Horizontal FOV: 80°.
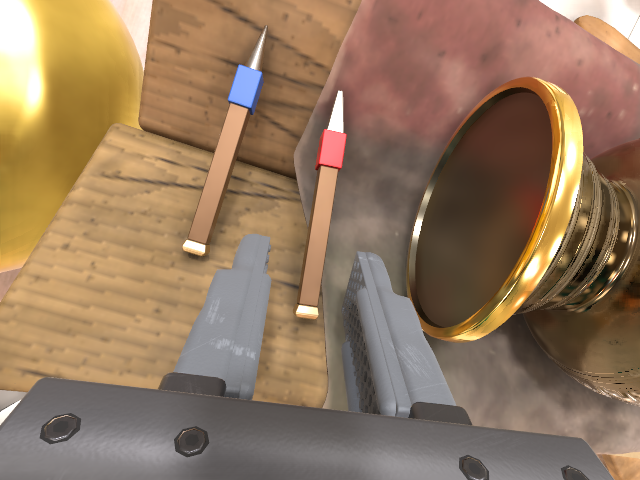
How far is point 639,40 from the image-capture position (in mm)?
627

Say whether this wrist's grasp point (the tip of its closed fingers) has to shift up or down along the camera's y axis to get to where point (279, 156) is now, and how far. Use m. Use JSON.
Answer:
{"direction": "up", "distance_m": 0.061}

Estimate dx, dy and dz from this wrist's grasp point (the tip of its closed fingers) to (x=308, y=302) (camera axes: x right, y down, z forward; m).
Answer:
(0.000, 0.015, 0.024)

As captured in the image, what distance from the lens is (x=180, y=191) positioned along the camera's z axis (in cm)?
20.2

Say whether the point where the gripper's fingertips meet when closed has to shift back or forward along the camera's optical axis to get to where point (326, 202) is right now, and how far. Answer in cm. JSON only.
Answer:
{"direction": "forward", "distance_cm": 3.1}

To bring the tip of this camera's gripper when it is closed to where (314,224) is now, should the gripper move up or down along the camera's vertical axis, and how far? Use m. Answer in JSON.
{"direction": "up", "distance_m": 0.021}

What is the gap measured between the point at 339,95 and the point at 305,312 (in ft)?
0.36

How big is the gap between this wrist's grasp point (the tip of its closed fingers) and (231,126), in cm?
8.1

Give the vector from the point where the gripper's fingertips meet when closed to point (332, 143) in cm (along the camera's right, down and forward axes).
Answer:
(1.1, -6.0, 3.3)

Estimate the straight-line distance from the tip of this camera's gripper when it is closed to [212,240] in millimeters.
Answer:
65

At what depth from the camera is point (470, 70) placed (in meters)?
0.19

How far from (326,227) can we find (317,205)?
0.037 feet

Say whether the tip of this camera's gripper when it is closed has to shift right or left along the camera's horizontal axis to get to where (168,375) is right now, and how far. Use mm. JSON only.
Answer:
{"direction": "left", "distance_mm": 25}

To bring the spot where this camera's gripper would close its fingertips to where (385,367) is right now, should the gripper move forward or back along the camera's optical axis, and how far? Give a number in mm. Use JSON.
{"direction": "back", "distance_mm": 60}

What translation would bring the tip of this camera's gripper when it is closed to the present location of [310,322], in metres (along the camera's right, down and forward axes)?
(0.000, 0.026, 0.032)

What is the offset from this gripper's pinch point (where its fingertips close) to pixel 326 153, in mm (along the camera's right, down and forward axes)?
(8, -55, 32)

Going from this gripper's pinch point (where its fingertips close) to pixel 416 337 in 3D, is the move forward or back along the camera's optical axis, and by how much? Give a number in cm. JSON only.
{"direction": "back", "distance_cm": 4.8}

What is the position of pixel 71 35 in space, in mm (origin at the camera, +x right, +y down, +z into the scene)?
(-198, -163, 307)

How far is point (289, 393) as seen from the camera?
169 millimetres
